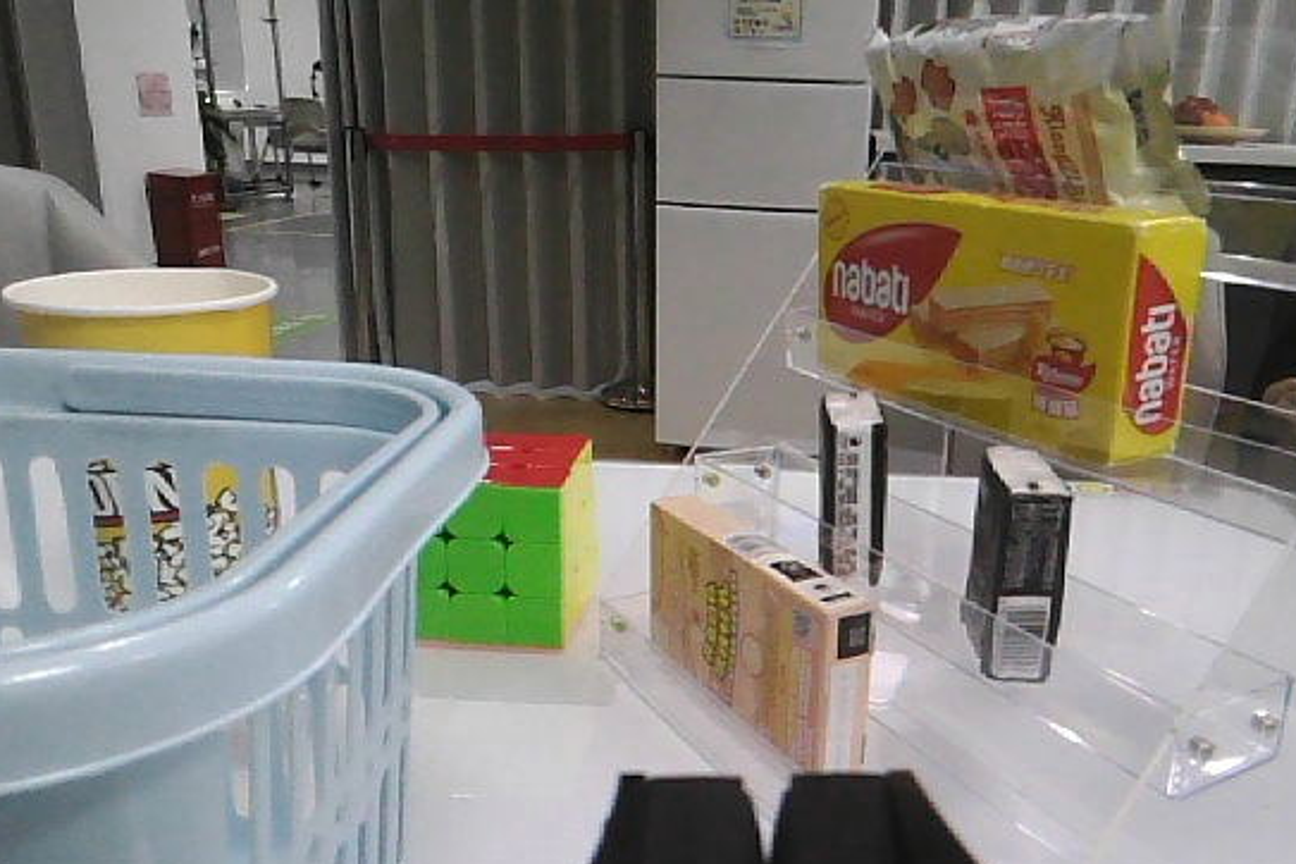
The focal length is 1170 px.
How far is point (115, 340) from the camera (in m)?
0.524
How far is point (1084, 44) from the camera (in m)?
0.457
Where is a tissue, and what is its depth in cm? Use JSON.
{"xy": [1020, 562], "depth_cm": 41.5}
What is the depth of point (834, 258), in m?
0.564
